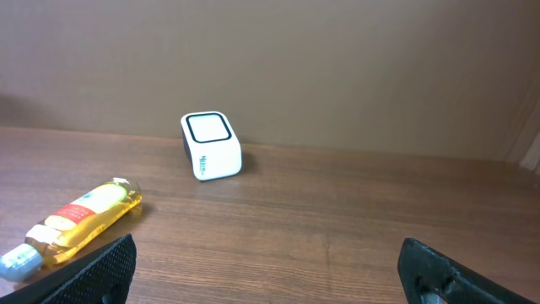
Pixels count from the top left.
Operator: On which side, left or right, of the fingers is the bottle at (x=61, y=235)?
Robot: Left.
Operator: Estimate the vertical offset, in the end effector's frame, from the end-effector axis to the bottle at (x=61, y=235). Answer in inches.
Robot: Down: 5.4 in.
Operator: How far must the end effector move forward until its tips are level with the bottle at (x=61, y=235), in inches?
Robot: 6.3 in.
